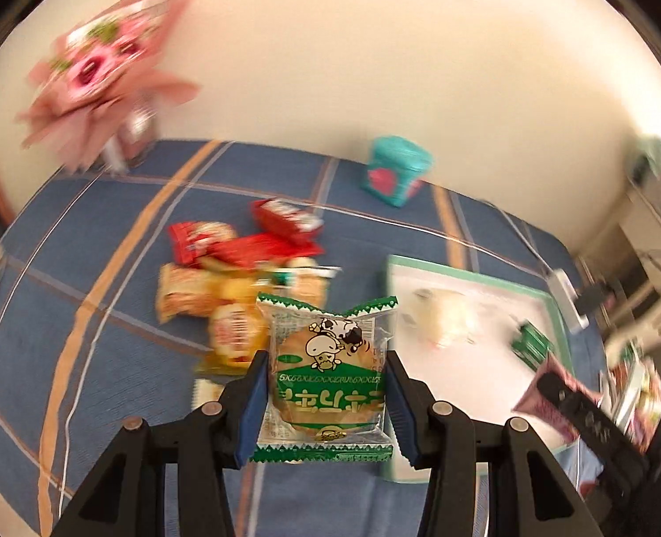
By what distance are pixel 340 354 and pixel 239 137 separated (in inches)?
19.11

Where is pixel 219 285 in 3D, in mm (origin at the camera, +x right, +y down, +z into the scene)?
(-85, 12, 194)

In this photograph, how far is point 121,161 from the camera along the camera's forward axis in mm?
330

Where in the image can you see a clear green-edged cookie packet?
(327,382)

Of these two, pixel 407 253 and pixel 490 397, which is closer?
pixel 490 397

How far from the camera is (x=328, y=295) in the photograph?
0.286m

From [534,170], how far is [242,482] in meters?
0.667

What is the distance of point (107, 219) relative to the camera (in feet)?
0.972

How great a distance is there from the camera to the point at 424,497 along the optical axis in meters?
0.169

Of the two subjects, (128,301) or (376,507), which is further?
(128,301)

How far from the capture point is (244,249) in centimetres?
26.4

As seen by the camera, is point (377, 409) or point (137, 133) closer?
point (377, 409)

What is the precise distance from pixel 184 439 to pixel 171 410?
0.572 feet

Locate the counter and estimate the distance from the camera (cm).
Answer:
[104,232], 28.1 cm

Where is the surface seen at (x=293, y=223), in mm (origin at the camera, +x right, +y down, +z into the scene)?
(-40, -49, 293)

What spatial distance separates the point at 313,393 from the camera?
0.328ft

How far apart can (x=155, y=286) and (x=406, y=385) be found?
27.4cm

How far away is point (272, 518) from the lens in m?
0.142

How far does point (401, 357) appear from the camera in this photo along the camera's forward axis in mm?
255
